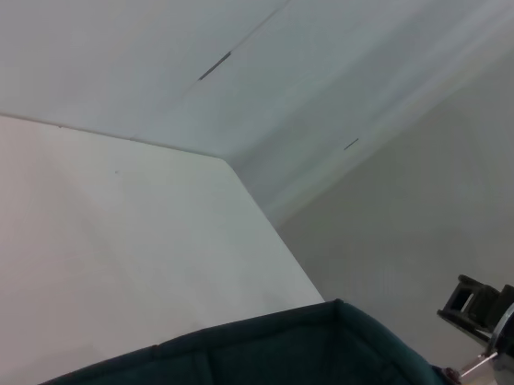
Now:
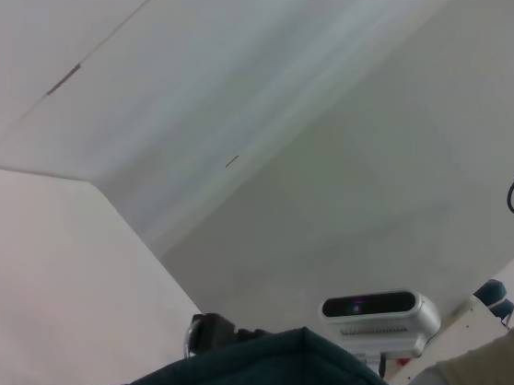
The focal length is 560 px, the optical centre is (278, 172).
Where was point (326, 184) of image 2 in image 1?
[445, 172]
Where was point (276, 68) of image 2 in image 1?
[409, 54]
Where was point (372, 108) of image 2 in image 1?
[502, 95]
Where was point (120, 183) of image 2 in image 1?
[248, 160]
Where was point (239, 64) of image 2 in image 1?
[373, 51]
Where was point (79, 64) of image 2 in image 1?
[230, 51]
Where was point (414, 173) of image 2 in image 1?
out of view
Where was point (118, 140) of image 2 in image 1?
[252, 121]
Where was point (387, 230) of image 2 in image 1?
[507, 225]
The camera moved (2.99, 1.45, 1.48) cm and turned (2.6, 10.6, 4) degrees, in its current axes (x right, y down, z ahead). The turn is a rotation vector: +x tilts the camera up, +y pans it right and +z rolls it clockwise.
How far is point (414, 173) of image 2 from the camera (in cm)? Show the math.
In image 1: out of view, so can't triangulate
Depth: about 152.3 cm
